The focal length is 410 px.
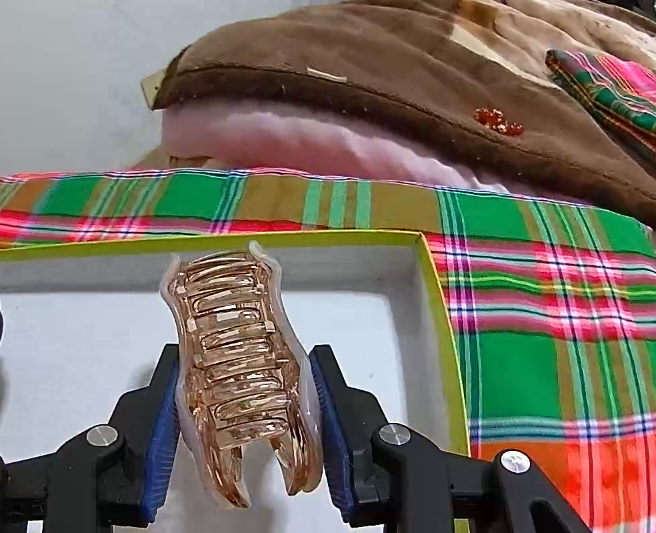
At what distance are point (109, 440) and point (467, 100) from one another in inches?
17.58

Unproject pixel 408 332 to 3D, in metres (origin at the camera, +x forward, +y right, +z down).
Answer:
(0.189, 0.038, 0.031)

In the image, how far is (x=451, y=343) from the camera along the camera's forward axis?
0.150m

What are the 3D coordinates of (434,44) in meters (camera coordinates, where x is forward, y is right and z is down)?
(0.451, 0.146, -0.272)

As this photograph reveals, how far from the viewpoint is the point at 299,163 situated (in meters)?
0.364

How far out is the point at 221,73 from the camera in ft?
1.250

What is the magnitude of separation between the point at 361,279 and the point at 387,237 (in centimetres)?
2.7

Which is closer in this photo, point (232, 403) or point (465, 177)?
point (232, 403)

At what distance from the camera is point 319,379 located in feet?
0.337

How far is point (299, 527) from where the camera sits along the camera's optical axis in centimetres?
13.2

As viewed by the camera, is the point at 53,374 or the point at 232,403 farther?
the point at 53,374

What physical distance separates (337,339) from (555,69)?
22.00 inches

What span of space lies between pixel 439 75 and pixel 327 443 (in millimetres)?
426

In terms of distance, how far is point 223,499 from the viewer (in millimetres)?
85

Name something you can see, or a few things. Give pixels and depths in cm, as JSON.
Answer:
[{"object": "bed", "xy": [381, 74], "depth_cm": 37.8}]

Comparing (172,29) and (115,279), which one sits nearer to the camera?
(115,279)

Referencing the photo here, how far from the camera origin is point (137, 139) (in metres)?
1.041

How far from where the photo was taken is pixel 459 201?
0.252m
